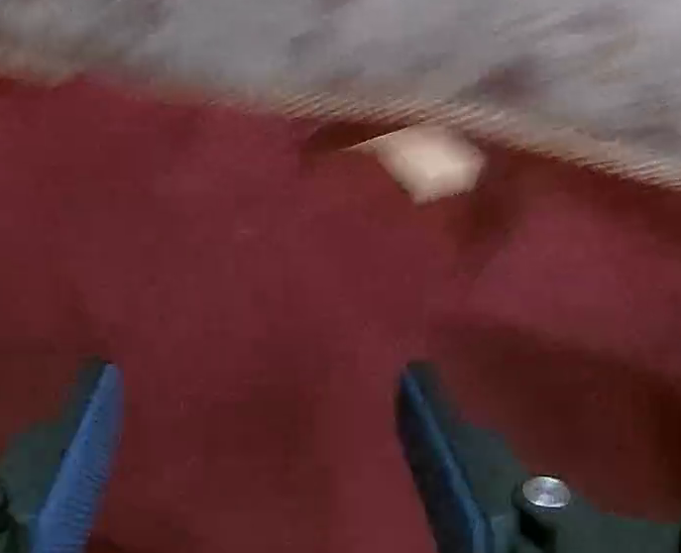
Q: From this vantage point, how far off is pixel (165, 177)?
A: 226 millimetres
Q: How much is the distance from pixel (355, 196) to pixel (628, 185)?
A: 135 millimetres
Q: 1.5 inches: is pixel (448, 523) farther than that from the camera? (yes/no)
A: yes
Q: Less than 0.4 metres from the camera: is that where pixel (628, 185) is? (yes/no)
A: yes
